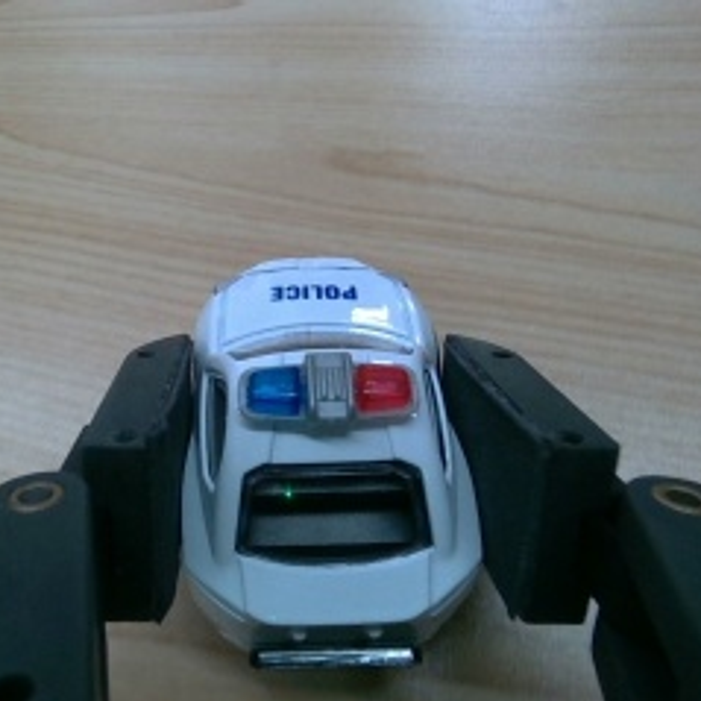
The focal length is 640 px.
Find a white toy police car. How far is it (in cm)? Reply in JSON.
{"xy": [329, 520], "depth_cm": 7.2}
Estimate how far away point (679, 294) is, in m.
0.121
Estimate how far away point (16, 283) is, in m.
0.142
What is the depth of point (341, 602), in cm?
6.7
